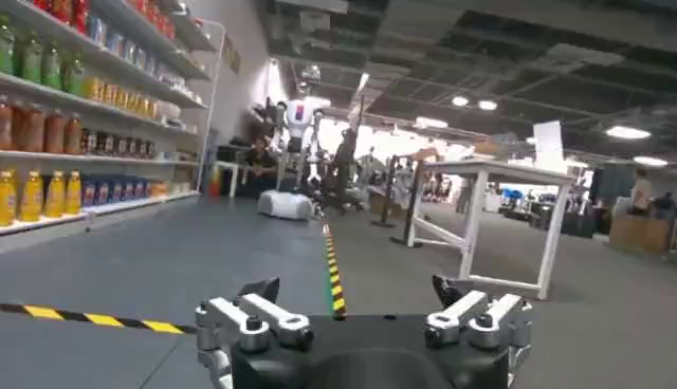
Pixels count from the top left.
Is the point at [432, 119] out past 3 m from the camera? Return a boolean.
True
